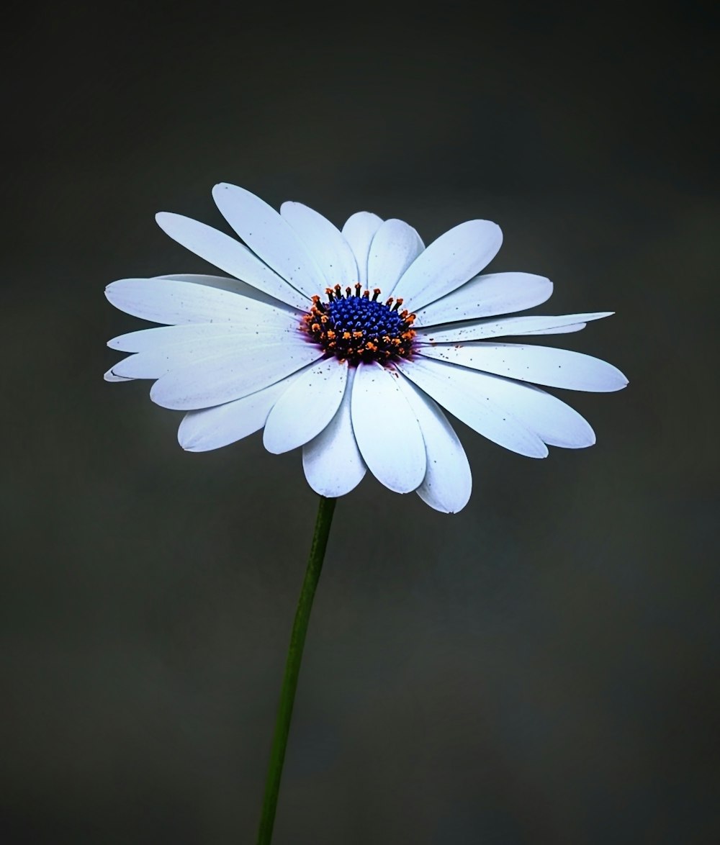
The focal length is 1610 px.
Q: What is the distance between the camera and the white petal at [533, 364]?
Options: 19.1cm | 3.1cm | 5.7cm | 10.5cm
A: 19.1cm
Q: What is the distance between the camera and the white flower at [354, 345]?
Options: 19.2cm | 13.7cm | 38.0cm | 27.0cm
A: 19.2cm
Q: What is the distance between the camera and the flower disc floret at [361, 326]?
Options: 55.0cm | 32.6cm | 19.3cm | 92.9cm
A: 19.3cm
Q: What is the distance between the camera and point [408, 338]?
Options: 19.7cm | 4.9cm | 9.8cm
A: 19.7cm
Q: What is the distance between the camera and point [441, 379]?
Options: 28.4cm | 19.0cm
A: 19.0cm
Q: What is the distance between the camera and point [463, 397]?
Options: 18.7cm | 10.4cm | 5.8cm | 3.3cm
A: 18.7cm
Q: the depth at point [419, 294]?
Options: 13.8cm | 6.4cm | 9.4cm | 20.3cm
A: 20.3cm
